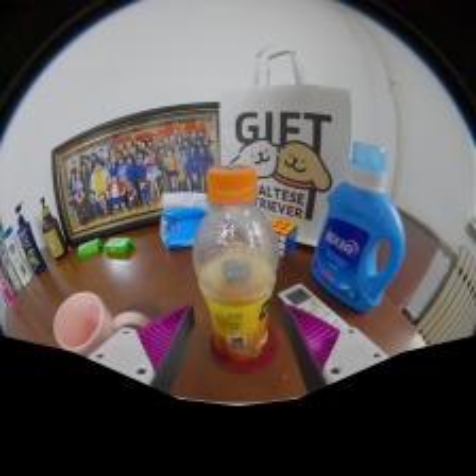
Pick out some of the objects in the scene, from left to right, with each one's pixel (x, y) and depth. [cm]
1. small green box: [90, 247]; 39.7 cm
2. framed group photo: [111, 177]; 43.6 cm
3. small green box: [115, 245]; 39.9 cm
4. blue tissue pack: [179, 226]; 40.6 cm
5. plastic drink bottle: [234, 245]; 11.4 cm
6. red round coaster: [236, 366]; 19.3 cm
7. rubik's cube: [285, 230]; 36.5 cm
8. white gift bag: [296, 139]; 31.1 cm
9. white remote control: [353, 351]; 6.6 cm
10. blue detergent bottle: [360, 215]; 20.5 cm

